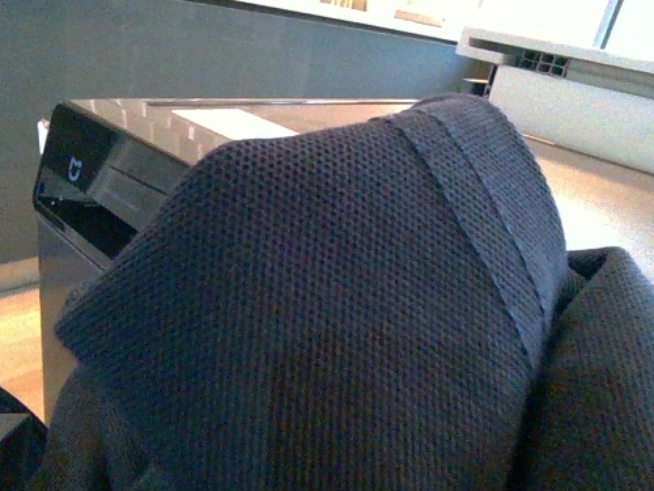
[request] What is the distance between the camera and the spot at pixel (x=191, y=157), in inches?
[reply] 11.8 in
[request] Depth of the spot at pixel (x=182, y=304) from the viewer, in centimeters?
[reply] 6.5 cm
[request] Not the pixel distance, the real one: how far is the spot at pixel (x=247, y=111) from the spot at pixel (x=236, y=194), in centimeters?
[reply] 41.7 cm
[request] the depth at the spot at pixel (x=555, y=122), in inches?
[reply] 26.8 in
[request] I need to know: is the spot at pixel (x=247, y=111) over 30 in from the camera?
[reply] no
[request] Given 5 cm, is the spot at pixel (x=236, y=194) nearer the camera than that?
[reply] no
